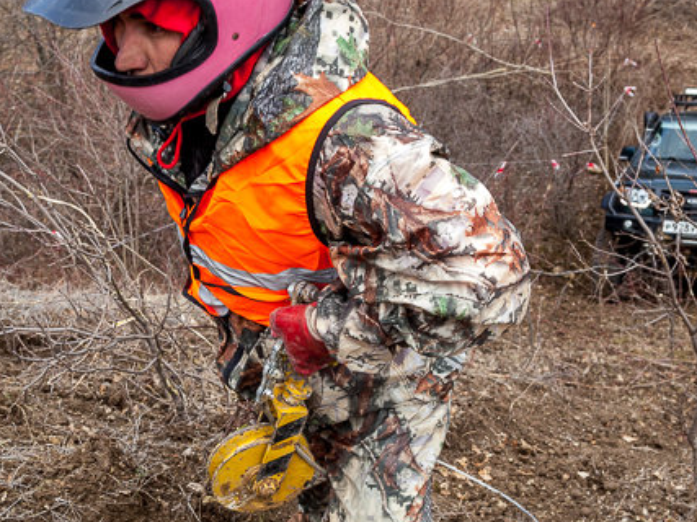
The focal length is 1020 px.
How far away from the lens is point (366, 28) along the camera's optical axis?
250cm

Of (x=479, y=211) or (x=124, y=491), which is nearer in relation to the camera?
(x=479, y=211)

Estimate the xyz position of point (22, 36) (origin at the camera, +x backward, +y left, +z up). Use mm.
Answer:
(-10915, 3553, 2442)

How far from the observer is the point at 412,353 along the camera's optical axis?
7.82ft

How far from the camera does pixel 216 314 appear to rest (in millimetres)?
2838

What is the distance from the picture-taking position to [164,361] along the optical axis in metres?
3.60

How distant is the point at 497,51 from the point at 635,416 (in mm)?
7009

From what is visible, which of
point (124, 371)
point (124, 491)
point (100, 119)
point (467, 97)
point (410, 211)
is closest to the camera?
point (410, 211)

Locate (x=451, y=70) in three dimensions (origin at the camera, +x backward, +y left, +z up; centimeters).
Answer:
(-1140, -113, 211)

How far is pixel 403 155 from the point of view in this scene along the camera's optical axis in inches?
83.8

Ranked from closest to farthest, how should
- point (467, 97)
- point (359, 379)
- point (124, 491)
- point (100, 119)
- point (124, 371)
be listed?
point (359, 379), point (124, 491), point (124, 371), point (100, 119), point (467, 97)

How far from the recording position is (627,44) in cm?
1396

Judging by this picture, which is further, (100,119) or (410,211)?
(100,119)

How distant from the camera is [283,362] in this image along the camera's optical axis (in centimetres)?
262

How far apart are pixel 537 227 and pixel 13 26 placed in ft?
20.4

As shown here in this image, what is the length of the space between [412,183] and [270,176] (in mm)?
372

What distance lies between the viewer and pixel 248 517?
336 centimetres

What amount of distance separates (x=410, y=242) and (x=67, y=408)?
2.10 metres

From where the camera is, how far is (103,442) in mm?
3465

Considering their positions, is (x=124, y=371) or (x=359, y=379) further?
(x=124, y=371)

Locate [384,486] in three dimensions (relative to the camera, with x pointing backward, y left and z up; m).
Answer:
(-2.61, -0.09, -0.57)

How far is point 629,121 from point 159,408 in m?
9.40

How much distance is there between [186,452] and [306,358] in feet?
4.31
